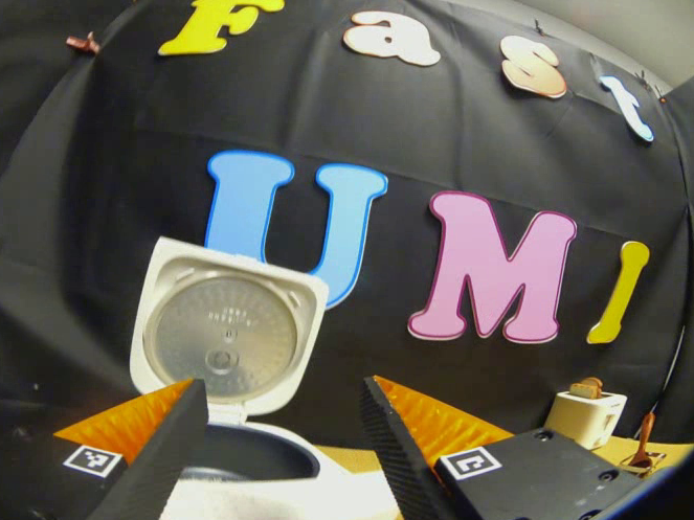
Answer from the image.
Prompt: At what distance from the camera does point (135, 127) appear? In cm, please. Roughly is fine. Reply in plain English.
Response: From the viewpoint of this photo, point (135, 127) is 57 centimetres away.

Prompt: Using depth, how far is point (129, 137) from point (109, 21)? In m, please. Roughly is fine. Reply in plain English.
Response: The 3D distance between point (129, 137) and point (109, 21) comes to 0.59 metres.

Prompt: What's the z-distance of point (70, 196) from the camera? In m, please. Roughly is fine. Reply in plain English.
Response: In this image, the depth of point (70, 196) is roughly 0.53 metres.

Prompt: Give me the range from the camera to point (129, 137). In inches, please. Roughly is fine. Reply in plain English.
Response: Point (129, 137) has a depth from the camera of 22 inches.

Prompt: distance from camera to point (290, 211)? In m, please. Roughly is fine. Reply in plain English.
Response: Measured from the camera, point (290, 211) is 0.58 metres away.

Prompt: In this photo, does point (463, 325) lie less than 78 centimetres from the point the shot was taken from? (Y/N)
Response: Y.

